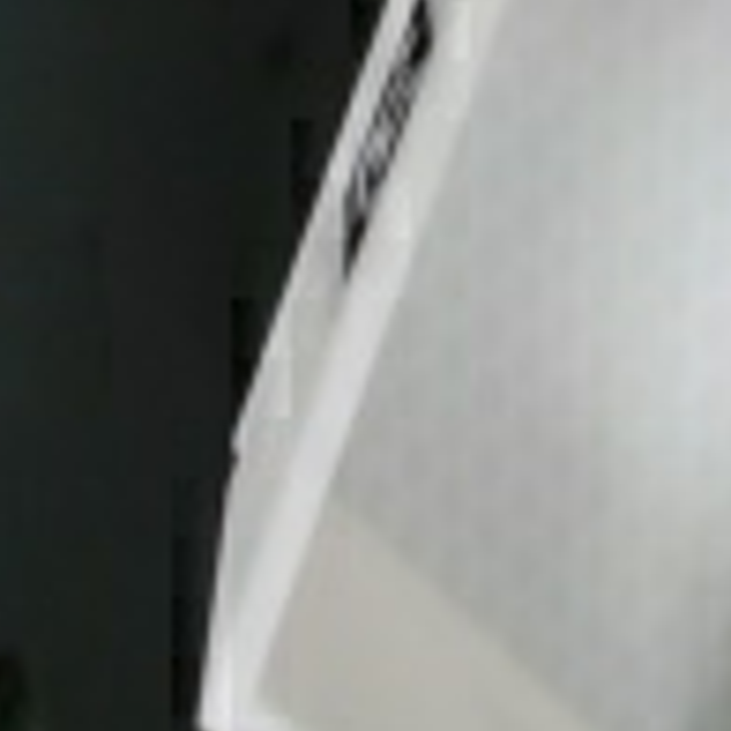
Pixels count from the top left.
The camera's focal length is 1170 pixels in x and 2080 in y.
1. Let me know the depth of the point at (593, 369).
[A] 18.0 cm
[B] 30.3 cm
A
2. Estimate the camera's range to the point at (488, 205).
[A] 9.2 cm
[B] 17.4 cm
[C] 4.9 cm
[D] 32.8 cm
B
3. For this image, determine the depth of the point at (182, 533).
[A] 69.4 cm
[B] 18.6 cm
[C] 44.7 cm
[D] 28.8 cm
B
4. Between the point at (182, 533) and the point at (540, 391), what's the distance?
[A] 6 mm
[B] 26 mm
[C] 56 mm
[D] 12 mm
C
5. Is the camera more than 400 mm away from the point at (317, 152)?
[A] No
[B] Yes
A
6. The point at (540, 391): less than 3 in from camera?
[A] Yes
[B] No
B
